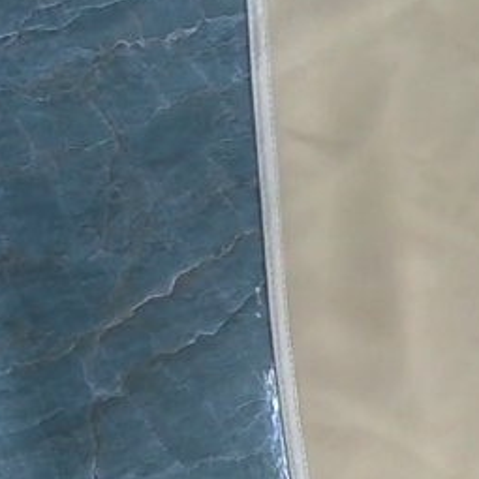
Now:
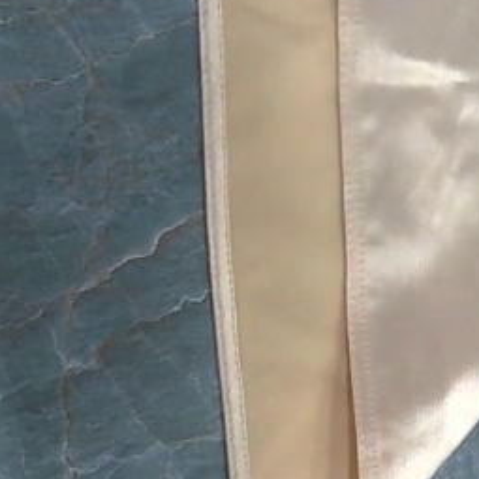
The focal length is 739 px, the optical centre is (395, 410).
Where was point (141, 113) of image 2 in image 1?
[160, 172]
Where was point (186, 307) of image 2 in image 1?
[201, 340]
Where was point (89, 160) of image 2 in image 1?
[115, 213]
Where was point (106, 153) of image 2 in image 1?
[129, 207]
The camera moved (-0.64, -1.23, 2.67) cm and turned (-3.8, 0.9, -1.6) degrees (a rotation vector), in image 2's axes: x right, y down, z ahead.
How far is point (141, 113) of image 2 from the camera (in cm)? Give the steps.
Match in image 1: (160, 172)
Lens distortion: small
Corrected for the turn = (160, 172) rotated by (3.8, -0.9, 1.6) degrees = (149, 108)
Parallax in x = 149 - 141 = 8 px, too small to triangulate
Depth ≈ 23.2 cm
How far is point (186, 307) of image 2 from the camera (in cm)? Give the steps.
Match in image 1: (201, 340)
Lens distortion: small
Corrected for the turn = (201, 340) rotated by (3.8, -0.9, 1.6) degrees = (190, 284)
Parallax in y = 284 - 307 = -23 px
Pixels from centre = 284 - 410 = -126 px
Depth = (focal length × move down - pixels from centre × move ahead) / parallax = (739 × (-1.23) - (-126) × 2.67) / (-23) = (-908.97 - (-336.42)) / (-23) = -572.55 / (-23) = 24.9 cm
